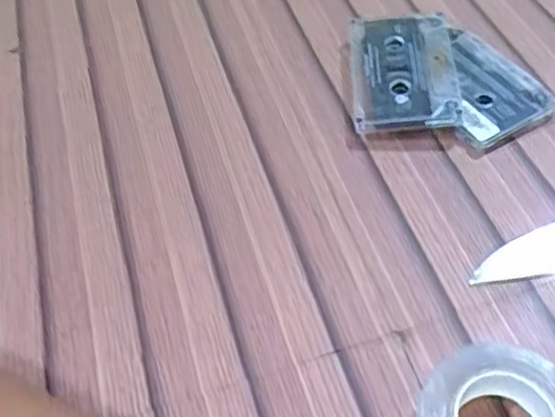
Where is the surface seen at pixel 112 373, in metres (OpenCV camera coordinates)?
(-0.075, 0.075, 0.329)

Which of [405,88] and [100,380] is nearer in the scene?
[100,380]

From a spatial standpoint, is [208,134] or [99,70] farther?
[99,70]

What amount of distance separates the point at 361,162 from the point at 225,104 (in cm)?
8.9

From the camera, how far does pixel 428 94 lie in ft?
1.36

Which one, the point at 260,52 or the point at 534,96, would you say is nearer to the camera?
the point at 534,96

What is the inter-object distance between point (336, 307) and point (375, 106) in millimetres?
135

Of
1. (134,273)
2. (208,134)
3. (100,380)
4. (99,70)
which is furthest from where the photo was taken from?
(99,70)

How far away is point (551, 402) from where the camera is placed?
0.29 metres

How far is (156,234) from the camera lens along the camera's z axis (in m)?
0.38

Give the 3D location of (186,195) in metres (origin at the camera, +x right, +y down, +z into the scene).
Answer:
(-0.050, -0.007, 0.388)

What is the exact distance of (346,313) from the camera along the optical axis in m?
0.34

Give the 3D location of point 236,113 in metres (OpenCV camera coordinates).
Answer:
(-0.025, -0.058, 0.420)

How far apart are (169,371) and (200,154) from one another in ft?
0.41

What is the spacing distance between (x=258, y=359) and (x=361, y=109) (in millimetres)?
164

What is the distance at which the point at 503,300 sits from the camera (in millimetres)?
341

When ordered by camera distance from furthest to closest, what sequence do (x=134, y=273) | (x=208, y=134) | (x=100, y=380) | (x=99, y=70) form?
(x=99, y=70) → (x=208, y=134) → (x=134, y=273) → (x=100, y=380)

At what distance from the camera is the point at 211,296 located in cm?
34.5

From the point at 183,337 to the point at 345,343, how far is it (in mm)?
76

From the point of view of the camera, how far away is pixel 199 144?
1.316 feet

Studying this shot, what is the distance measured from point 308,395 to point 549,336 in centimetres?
11.6

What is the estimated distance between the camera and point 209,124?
0.41 metres

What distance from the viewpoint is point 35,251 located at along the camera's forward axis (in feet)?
1.24
